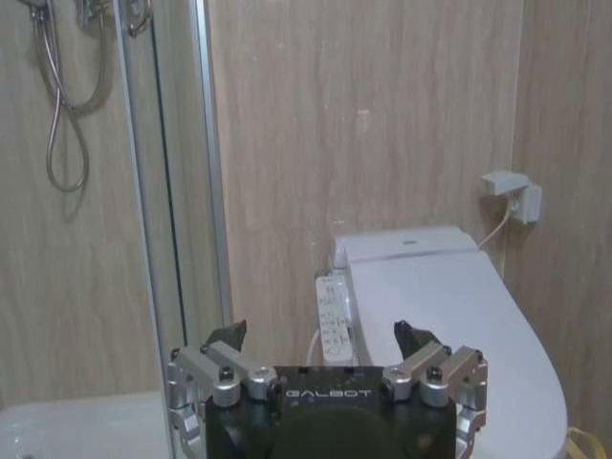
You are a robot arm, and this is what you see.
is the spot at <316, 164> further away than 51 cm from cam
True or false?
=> true
